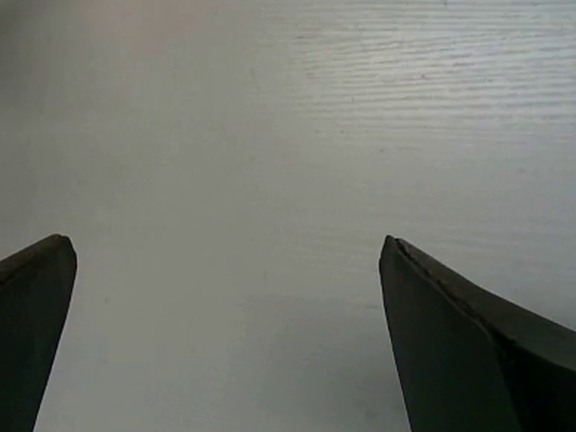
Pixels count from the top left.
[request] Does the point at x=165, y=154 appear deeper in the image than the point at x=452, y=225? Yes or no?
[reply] Yes.
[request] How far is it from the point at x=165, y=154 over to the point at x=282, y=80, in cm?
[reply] 8.6
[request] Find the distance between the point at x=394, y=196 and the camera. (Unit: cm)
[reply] 29.8
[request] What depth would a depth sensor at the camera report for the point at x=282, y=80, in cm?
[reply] 31.6
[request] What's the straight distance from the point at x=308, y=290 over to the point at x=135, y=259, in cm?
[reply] 11.5
